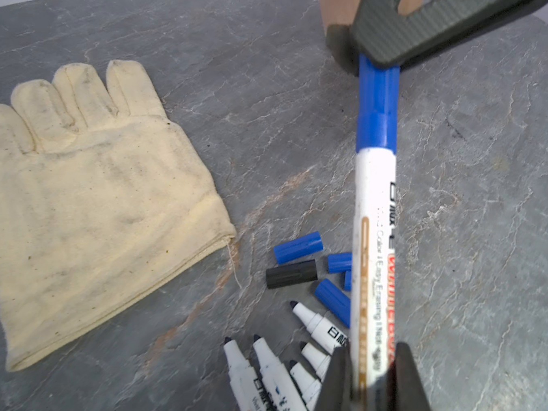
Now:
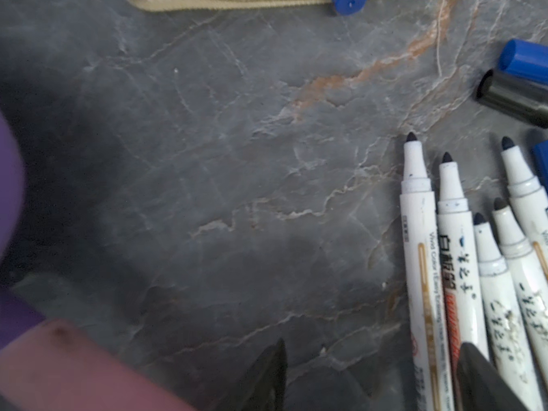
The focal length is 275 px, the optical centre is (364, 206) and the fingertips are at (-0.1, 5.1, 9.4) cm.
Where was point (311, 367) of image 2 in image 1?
out of view
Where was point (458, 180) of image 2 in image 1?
[267, 348]
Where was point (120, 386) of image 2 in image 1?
out of view
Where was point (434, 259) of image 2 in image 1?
out of view
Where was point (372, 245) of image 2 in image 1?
out of view
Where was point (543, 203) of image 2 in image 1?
[326, 328]
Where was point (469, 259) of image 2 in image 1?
[287, 399]
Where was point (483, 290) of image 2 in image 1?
out of view
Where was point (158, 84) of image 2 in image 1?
out of view
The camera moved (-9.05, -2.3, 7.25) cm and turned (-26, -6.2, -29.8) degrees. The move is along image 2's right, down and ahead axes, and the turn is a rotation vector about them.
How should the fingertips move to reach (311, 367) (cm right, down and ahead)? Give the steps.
Match in image 1: out of view, so can't triangulate
Depth ≈ 10.8 cm
Right of the camera ≈ -2.1 cm
Down from the camera ≈ 5.9 cm
Offset = (right, down, depth) − fingertips = (-2.1, 5.9, 10.8) − (-0.1, 5.1, 9.4) = (-2.0, 0.8, 1.4) cm
If I closed now, would that point be between the fingertips? maybe
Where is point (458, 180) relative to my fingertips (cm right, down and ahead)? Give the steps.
Match in image 1: (267, 348)
Lens distortion: small
With the camera's turn undone = (267, 348) rotated by (26, 6.2, 29.8) degrees = (284, 164)
Parallax in x = 284 − 458 = -174 px
Pixels from centre = 284 − 364 = -80 px
Depth = (focal length × move right − pixels from centre × move ahead) ÷ parallax = (275 × (-9.05) − (-80) × 7.25) ÷ (-174) = (-2488.75 − (-580)) ÷ (-174) = -1908.75 ÷ (-174) = 11.0 cm
Right of the camera = (x − centre x) × depth ÷ focal length = (458 − 364) × 11.0 ÷ 275 = 3.8 cm
Down from the camera = (y − centre y) × depth ÷ focal length = (180 − 206) × 11.0 ÷ 275 = -1.0 cm
Offset = (right, down, depth) − fingertips = (3.8, -1.0, 11.0) − (-0.1, 5.1, 9.4) = (3.9, -6.1, 1.6) cm
If I closed now, would that point be between the fingertips? no
